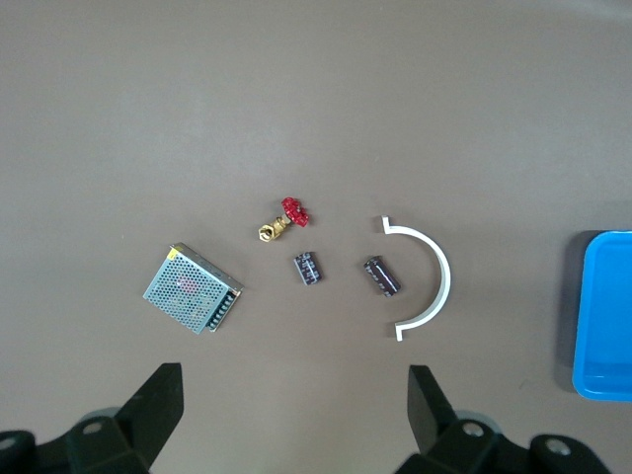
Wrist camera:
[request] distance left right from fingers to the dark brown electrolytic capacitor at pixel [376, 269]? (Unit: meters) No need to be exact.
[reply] Right by 0.10 m
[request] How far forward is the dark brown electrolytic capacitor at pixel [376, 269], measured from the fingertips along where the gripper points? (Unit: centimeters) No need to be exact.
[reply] About 43 cm
